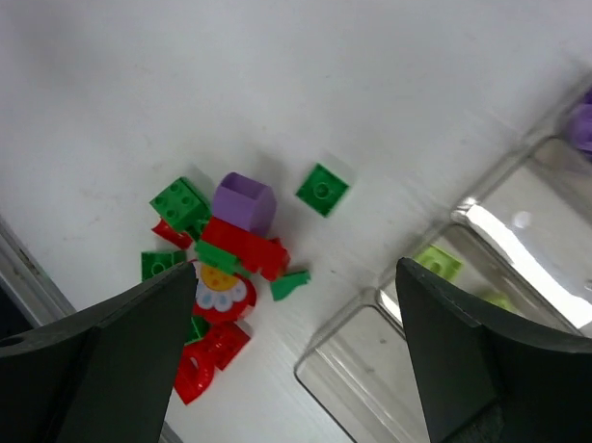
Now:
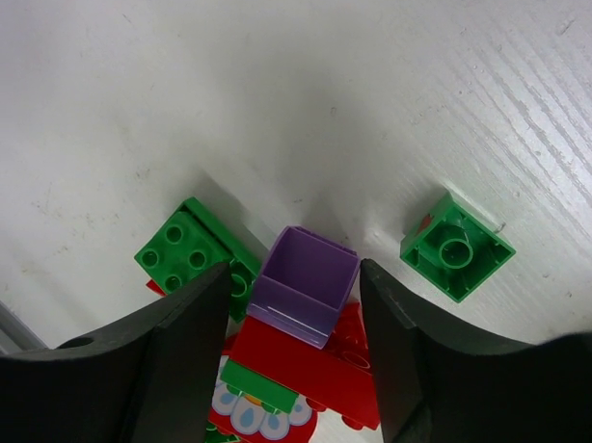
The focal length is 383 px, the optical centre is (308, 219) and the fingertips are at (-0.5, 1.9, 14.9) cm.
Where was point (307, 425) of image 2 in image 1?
[243, 301]
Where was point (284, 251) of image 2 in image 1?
[231, 181]
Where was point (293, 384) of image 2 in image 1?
[233, 250]
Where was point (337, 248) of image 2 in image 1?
[257, 183]
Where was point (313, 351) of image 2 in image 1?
[244, 232]
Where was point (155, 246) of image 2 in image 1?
[163, 194]
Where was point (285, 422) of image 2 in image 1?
[230, 299]
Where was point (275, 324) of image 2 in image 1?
[224, 218]
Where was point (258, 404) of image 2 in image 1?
[214, 289]
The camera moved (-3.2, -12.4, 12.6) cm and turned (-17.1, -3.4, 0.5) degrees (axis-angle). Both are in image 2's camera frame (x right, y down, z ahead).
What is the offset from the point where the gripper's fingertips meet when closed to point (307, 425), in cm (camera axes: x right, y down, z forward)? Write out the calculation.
In image 1: (243, 301)
Lens distortion: small
Without the rotation = (243, 301) rotated by (17.1, 3.4, -0.5) degrees = (268, 186)
Disparity in y = 186 − 425 = -239 px
Pixels from centre = 186 − 219 = -33 px
Depth = (focal length × move down − pixels from centre × move ahead) ÷ disparity = (383 × (-12.4) − (-33) × 12.6) ÷ (-239) = (-4749.2 − (-415.8)) ÷ (-239) = -4333.4 ÷ (-239) = 18.1 cm
Right of the camera ≈ -0.1 cm
Down from the camera ≈ 9.9 cm
Offset = (right, down, depth) − fingertips = (-0.1, 9.9, 18.1) − (-0.5, 1.9, 14.9) = (0.4, 8.0, 3.2) cm
Is that point where the fingertips would close? no
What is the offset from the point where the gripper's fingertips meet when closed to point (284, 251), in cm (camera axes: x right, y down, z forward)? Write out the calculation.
In image 1: (231, 181)
Lens distortion: small
Without the rotation = (231, 181) rotated by (17.1, 3.4, -0.5) degrees = (249, 60)
Disparity in y = 60 − 251 = -191 px
Pixels from centre = 60 − 219 = -159 px
Depth = (focal length × move down − pixels from centre × move ahead) ÷ disparity = (383 × (-12.4) − (-159) × 12.6) ÷ (-191) = (-4749.2 − (-2003.4)) ÷ (-191) = -2745.8 ÷ (-191) = 14.4 cm
Right of the camera = (x − centre x) × depth ÷ focal length = (284 − 308) × 14.4 ÷ 383 = -0.9 cm
Down from the camera = (y − centre y) × depth ÷ focal length = (251 − 219) × 14.4 ÷ 383 = 1.2 cm
Offset = (right, down, depth) − fingertips = (-0.9, 1.2, 14.4) − (-0.5, 1.9, 14.9) = (-0.4, -0.7, -0.5) cm
Is that point where the fingertips would close? yes
